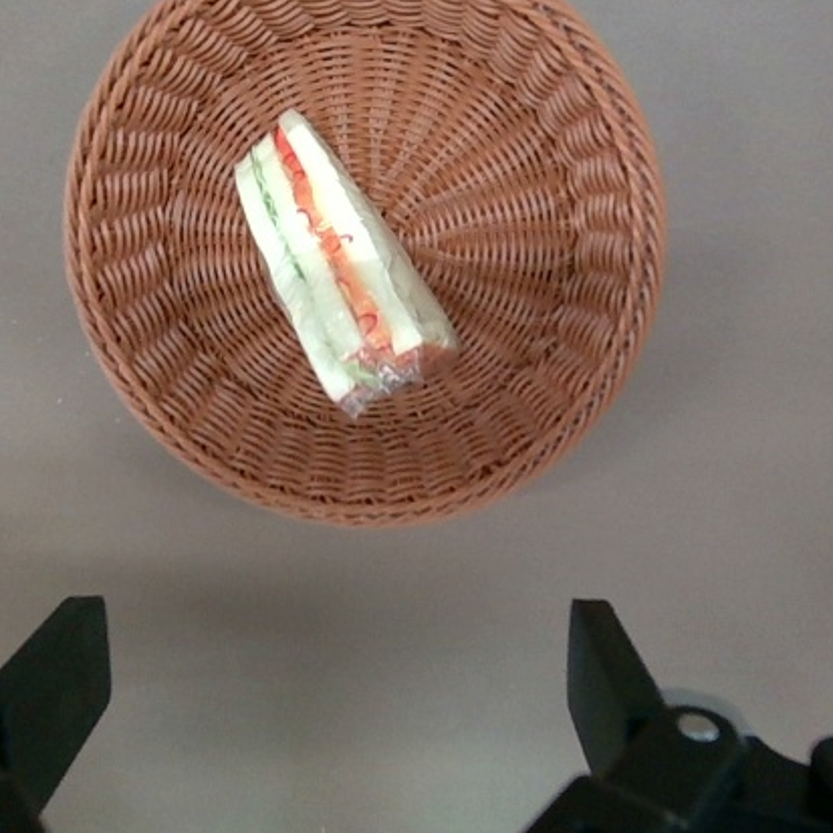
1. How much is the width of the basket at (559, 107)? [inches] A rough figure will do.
The span of the basket at (559, 107) from edge to edge is 11 in.
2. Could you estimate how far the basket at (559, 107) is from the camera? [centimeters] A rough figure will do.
The z-distance from the camera to the basket at (559, 107) is 38 cm.
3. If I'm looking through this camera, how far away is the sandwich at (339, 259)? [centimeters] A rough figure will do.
Relative to the camera, the sandwich at (339, 259) sits at a depth of 34 cm.
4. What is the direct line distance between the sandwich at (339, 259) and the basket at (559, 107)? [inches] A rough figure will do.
The distance of the sandwich at (339, 259) from the basket at (559, 107) is about 5 in.
